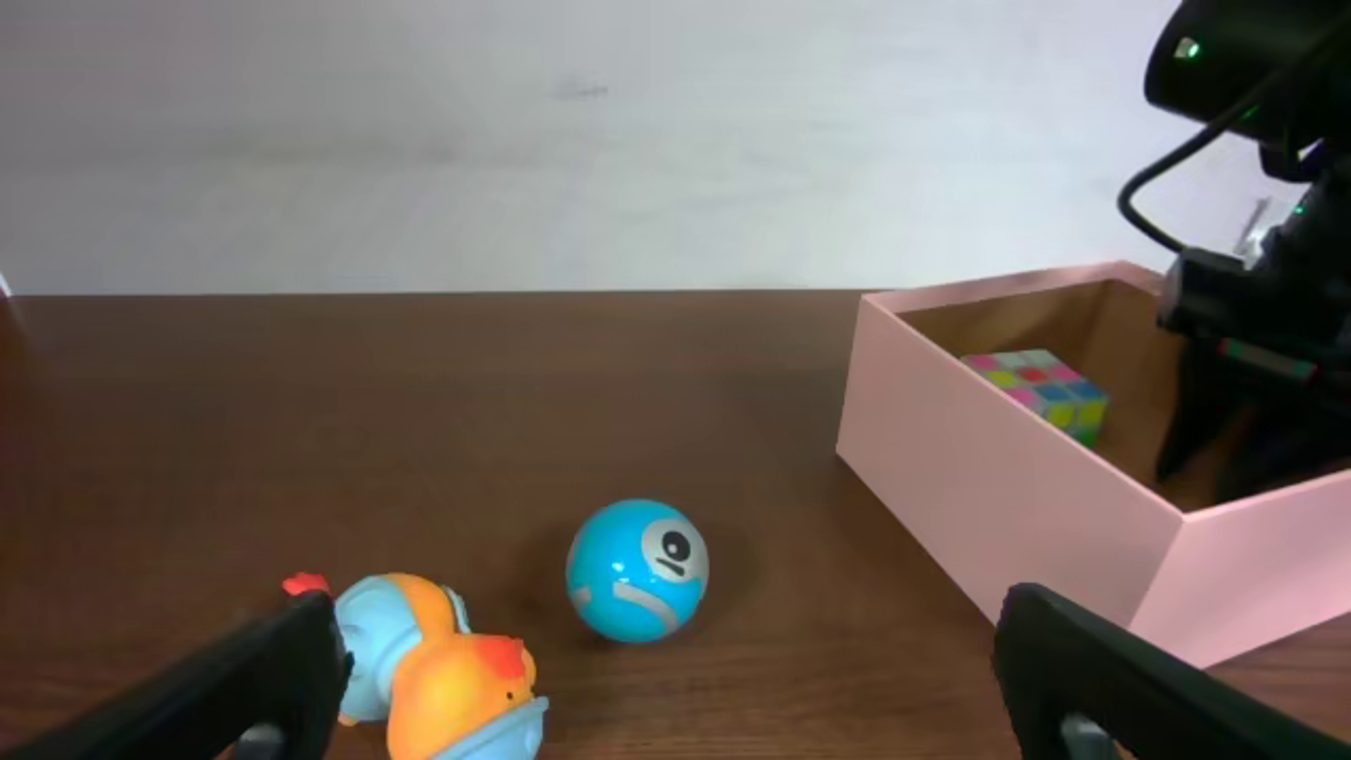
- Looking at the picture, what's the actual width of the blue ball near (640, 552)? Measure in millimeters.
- about 56 mm
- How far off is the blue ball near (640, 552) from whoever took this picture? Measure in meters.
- about 0.262 m
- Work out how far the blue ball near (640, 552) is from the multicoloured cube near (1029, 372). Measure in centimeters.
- about 24.8 cm
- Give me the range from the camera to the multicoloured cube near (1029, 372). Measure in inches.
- about 14.8 in
